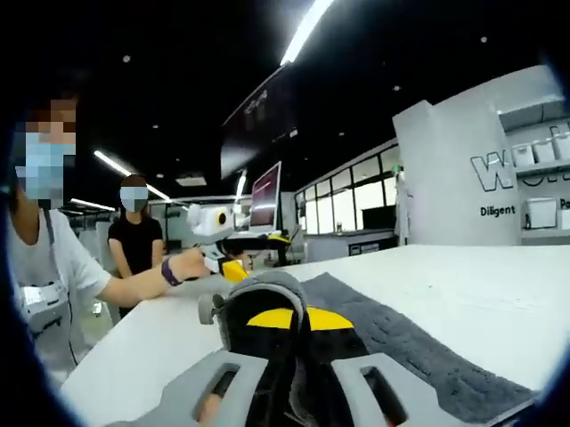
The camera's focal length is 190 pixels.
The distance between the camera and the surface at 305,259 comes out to 3.13 m.
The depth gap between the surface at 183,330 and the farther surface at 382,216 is 3.48 m.
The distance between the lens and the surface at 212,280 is 0.52 m.
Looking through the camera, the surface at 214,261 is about 0.30 m away.
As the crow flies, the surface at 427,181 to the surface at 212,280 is 2.72 m.
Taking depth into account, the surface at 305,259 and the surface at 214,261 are 2.90 m apart.
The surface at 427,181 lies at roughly 2.12 m from the camera.
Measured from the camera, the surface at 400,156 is 3.22 m away.
